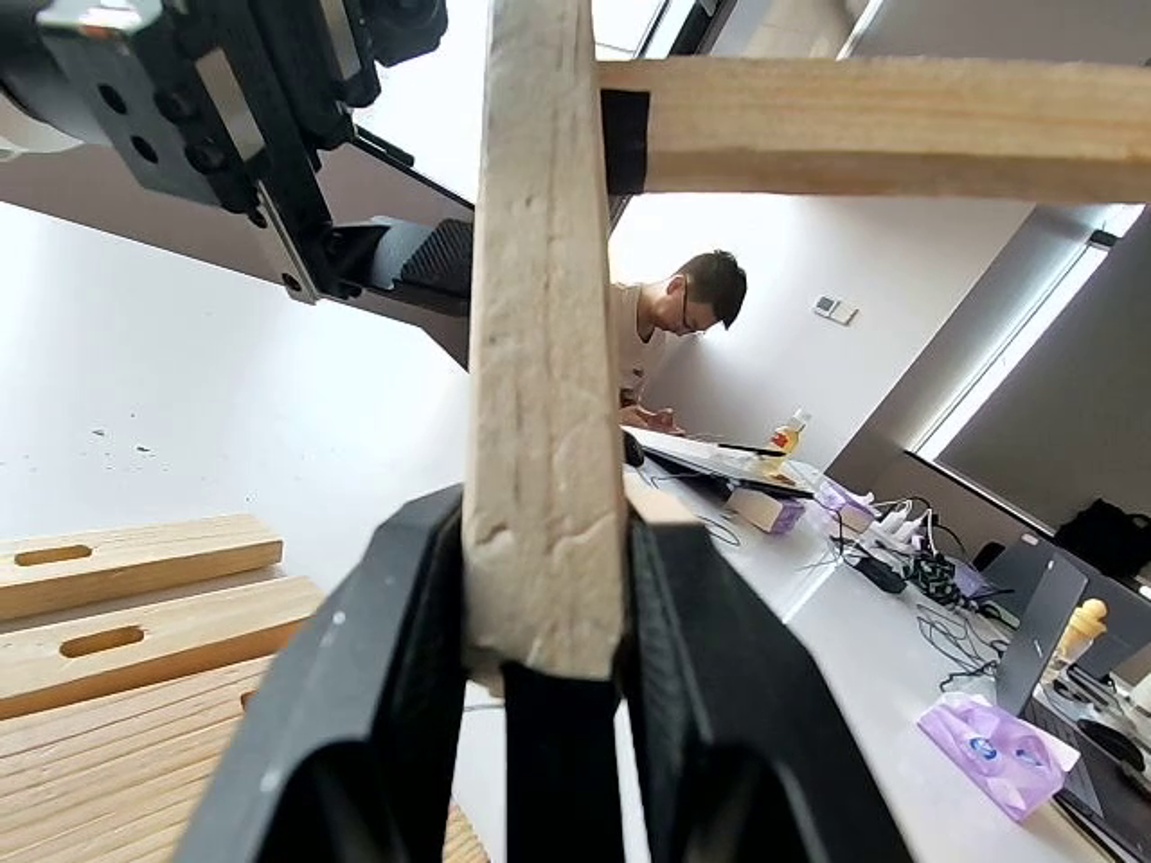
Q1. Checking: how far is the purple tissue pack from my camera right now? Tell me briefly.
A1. Around 55 cm.

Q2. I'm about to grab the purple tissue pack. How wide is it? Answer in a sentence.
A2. I'd say 8 cm.

